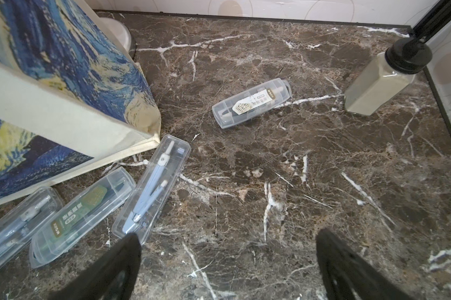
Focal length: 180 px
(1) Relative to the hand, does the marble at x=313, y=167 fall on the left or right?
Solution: right
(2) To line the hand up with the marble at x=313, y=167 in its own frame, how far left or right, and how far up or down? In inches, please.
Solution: right 4.9, down 2.7
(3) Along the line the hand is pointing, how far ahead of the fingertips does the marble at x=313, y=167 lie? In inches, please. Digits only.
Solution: 6.3
